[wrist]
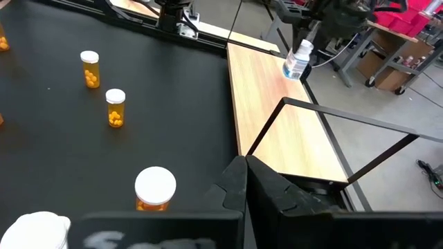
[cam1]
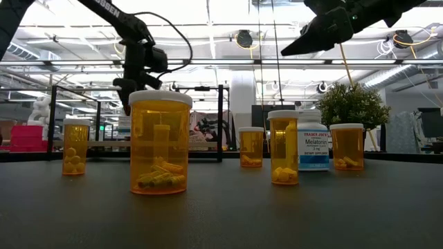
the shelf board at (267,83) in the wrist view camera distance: 21 in
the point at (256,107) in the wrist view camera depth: 18 in
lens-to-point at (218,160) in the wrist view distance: 15 in
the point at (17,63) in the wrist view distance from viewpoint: 15 in
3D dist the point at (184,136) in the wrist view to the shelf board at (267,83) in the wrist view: 9 in
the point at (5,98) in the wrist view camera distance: 13 in
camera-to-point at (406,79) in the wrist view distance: 121 in
